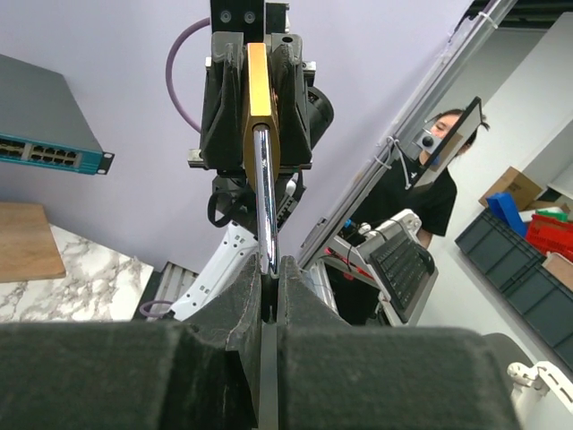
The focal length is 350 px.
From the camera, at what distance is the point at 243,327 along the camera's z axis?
0.075 metres

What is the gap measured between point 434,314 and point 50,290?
259.8 cm

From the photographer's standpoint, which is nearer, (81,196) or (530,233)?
(81,196)

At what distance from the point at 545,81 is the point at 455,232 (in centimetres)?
138.3

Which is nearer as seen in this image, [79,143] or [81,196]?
[79,143]

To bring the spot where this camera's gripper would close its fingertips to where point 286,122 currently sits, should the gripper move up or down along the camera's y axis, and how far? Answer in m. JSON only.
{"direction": "up", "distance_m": 0.065}

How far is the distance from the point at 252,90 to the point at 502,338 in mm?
2415

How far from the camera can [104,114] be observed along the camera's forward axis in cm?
73.1

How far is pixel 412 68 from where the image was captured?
28.50 inches

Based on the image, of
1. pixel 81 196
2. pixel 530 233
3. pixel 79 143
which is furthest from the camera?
pixel 530 233

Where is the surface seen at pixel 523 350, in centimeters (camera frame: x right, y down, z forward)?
(135.6, 76.0, 200.5)

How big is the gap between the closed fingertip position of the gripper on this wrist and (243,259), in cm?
46.3

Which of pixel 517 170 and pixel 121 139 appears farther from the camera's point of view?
pixel 517 170

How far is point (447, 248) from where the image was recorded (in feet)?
9.261

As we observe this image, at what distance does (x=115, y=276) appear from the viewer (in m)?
0.785

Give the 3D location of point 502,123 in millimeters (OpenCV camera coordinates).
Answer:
(1808, -813, 2936)

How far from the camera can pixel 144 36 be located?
2.201 feet

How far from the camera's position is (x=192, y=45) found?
684 mm

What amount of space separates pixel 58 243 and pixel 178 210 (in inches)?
10.45

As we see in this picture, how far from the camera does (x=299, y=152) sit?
183mm

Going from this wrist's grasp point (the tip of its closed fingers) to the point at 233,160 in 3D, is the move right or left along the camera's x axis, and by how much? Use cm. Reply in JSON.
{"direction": "left", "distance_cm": 2.3}

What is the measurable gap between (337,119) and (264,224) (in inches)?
26.69

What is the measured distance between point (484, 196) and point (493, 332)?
100.6 centimetres

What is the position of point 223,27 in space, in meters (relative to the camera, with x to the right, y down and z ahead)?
(-0.049, -0.143, 0.259)

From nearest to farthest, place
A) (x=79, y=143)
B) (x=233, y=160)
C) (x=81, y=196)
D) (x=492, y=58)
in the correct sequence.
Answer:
(x=233, y=160) → (x=79, y=143) → (x=81, y=196) → (x=492, y=58)

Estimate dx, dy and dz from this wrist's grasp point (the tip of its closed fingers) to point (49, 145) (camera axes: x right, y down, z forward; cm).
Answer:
(-33.4, -12.4, 34.4)

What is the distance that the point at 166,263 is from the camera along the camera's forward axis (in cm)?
91.8
